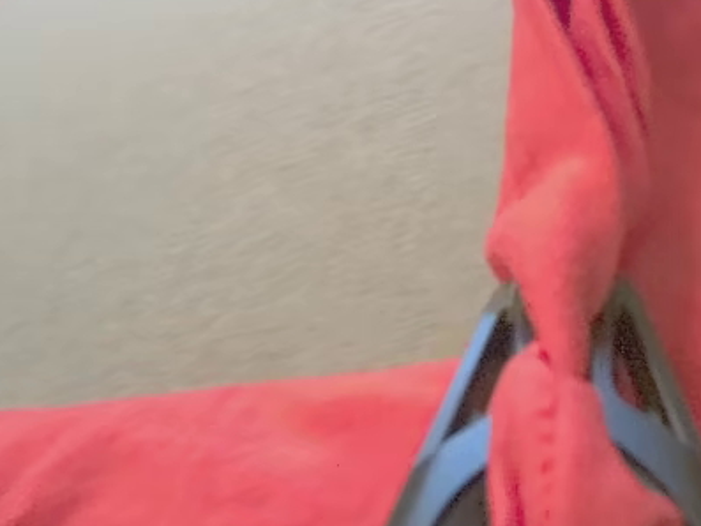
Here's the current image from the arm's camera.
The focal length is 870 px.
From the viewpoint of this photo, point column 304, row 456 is 210 mm away.
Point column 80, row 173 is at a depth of 384 mm.
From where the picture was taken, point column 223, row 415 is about 231 mm away.
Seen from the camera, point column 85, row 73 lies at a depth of 442 mm.
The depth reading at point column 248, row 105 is 335 mm.
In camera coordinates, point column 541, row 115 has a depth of 103 mm.
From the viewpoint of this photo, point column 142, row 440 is 235 mm away.
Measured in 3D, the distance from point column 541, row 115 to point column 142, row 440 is 163 mm.
